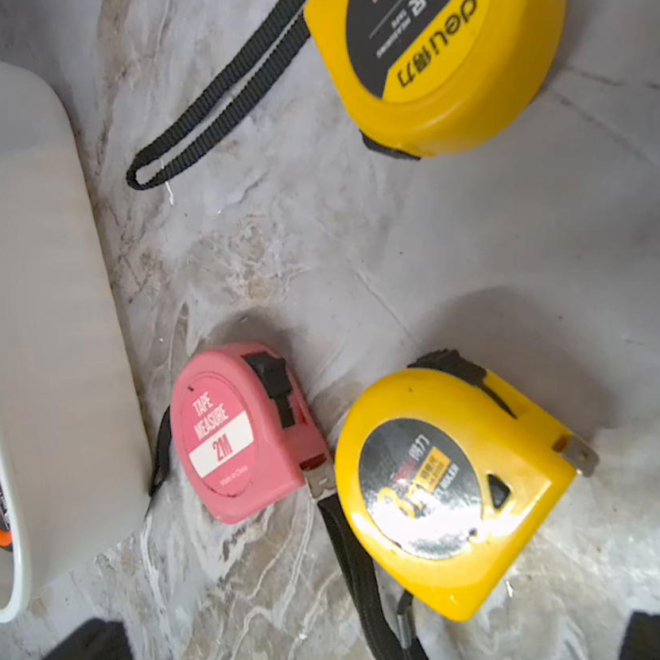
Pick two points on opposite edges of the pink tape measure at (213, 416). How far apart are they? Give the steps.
Physical size ≈ 5.6 cm
Edges: (187, 363), (260, 509)
Size in the image = √((260 − 187)² + (509 − 363)²) = 163 px
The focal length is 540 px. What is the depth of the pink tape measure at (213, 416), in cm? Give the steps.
Distance = focal length × physical size ÷ size in the image = 540 × 5.6 ÷ 163 = 18.6 cm
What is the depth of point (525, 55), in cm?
11.0
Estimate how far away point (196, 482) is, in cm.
20.4
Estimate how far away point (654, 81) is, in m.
0.115
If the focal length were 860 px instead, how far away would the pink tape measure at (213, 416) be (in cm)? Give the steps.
Distance = focal length × physical size ÷ size in the image = 860 × 5.6 ÷ 163 = 29.5 cm
